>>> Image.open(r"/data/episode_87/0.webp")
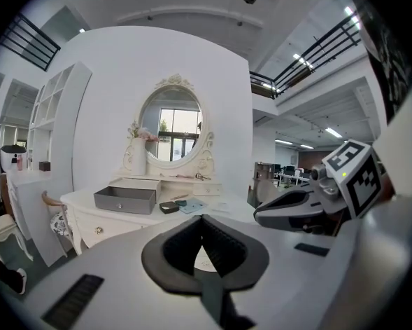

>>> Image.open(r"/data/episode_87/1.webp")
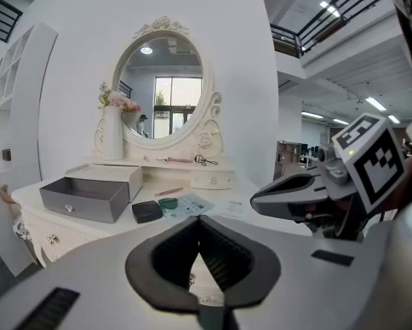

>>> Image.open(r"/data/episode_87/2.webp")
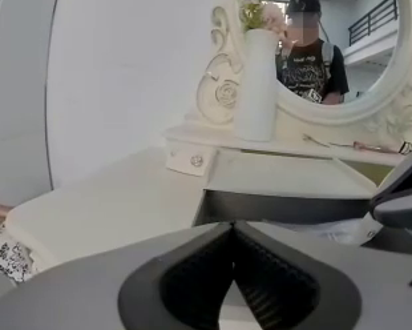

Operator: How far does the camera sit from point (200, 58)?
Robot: That's 477 mm.
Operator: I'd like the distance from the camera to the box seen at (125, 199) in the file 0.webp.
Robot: Roughly 307 mm from the viewpoint.
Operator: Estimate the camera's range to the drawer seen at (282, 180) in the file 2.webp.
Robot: Maybe 271 mm.
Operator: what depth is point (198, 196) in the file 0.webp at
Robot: Approximately 590 mm.
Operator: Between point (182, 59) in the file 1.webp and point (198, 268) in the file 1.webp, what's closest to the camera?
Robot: It's point (198, 268) in the file 1.webp.
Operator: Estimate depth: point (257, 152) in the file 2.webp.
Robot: About 386 mm from the camera.
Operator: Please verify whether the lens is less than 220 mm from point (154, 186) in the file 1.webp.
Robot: No.
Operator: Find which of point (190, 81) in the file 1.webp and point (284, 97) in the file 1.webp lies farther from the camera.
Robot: Farther: point (284, 97) in the file 1.webp
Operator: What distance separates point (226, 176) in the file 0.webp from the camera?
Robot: Somewhere near 768 mm.
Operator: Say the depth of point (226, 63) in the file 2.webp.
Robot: It's roughly 454 mm from the lens.
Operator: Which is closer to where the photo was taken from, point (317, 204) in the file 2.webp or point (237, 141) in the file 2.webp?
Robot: point (317, 204) in the file 2.webp
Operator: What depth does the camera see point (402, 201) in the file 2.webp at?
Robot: It's 120 mm away.
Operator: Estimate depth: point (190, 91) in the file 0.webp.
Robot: Roughly 675 mm.
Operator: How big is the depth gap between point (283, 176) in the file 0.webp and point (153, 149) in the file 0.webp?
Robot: Something like 4138 mm.
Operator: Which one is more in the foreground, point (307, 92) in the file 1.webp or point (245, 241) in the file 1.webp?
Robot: Point (245, 241) in the file 1.webp is closer.
